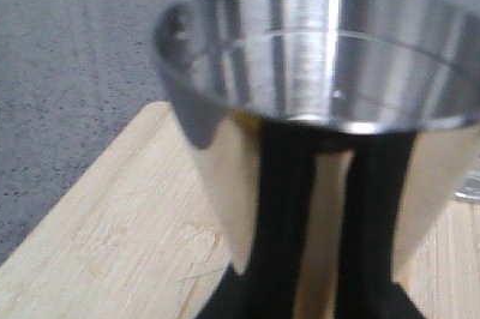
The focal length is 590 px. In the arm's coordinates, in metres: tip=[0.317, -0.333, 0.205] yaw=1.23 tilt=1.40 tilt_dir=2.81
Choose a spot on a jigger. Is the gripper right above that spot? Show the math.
Jigger: pixel (337, 102)
Going straight down, the gripper lands at: (308, 301)
Error right in the picture ≈ 0.004 m
Error up in the picture ≈ 0.000 m
Picture right, in the arm's axes = (cos(yaw), sin(yaw)) = (cos(1.23), sin(1.23)) = (0.334, 0.942)
Picture up, in the arm's axes = (-sin(yaw), cos(yaw)) = (-0.942, 0.334)
Move = error right × picture right + error up × picture up = 0.004 × (0.334, 0.942) + 0.000 × (-0.942, 0.334) = (0.001, 0.004) m
New position = tip + move = (0.317, -0.333) + (0.001, 0.004) = (0.318, -0.329) m
Length of the move = √(0.001² + 0.004²) = 0.004 m
Lined up (within 0.02 m)? 0.004 < 0.02, so yes
